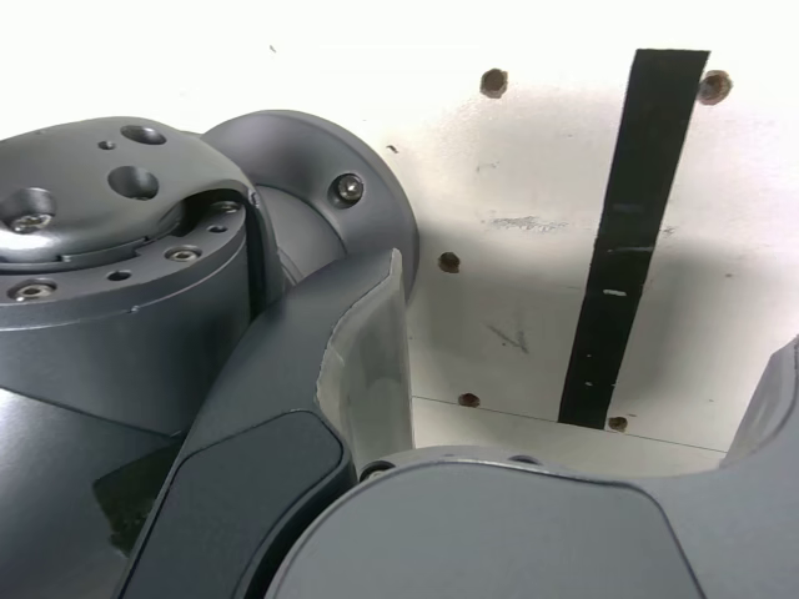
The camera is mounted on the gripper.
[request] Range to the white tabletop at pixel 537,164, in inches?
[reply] About 6.5 inches
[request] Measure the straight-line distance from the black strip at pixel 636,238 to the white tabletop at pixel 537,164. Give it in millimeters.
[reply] About 44 millimeters
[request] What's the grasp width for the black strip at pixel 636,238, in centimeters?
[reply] About 2.0 centimeters
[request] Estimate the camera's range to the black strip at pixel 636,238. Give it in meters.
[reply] About 0.170 meters
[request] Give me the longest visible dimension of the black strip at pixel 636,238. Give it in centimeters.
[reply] About 14.8 centimeters
